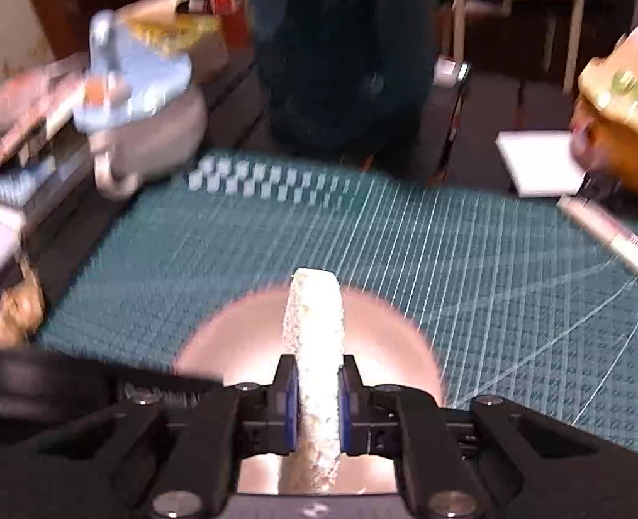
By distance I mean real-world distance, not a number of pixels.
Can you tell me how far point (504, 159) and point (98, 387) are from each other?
341 mm

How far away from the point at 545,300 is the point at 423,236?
3.65 inches

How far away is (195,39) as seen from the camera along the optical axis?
448 mm

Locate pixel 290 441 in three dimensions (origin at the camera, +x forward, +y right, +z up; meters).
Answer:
(0.094, -0.006, -0.038)

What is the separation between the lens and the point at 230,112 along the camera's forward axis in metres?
0.444

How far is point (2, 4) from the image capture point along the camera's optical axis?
1291 millimetres

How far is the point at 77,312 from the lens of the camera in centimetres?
30.1

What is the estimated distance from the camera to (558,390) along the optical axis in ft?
0.743

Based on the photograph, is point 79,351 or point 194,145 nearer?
point 79,351

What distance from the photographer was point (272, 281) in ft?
0.984

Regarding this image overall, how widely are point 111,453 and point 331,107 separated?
0.322 m

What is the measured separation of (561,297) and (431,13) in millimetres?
189

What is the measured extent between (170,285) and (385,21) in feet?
0.718

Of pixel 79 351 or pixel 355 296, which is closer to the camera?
pixel 355 296

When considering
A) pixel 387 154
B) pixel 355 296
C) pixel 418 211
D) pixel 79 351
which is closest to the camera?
pixel 355 296

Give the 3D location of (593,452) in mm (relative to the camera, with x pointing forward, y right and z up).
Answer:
(64, 46, -32)

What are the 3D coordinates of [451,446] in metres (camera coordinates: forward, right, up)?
(0.072, 0.022, -0.031)

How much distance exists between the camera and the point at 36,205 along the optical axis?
14.54 inches

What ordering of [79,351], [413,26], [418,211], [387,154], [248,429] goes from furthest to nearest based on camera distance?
[387,154] → [418,211] → [79,351] → [413,26] → [248,429]

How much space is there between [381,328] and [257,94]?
0.341 meters

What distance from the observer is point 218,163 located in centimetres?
38.6

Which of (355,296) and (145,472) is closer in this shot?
(145,472)

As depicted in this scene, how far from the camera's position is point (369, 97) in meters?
0.309
